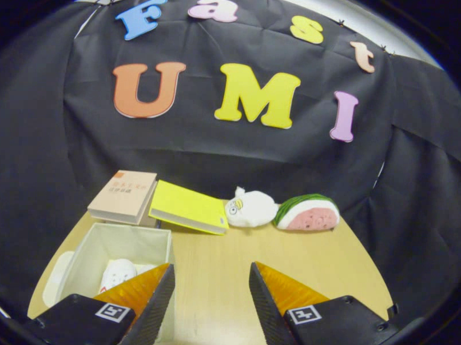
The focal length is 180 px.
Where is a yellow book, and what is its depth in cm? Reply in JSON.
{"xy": [184, 207], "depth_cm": 56.5}
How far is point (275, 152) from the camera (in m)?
0.775
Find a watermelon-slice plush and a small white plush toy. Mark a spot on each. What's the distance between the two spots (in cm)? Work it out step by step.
Watermelon-slice plush: pixel (309, 213), depth ~ 60.4 cm
Small white plush toy: pixel (250, 208), depth ~ 60.2 cm
Offset across the image ~ 22.5 cm
Depth offset = 60.4 - 60.2 = 0.2 cm
Distance = sqrt(offset across the image**2 + depth offset**2) = sqrt(22.5**2 + 0.2**2) = 22.5 cm
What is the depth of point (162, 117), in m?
0.662
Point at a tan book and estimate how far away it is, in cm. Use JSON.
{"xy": [118, 205], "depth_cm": 46.7}
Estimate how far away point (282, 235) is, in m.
0.635
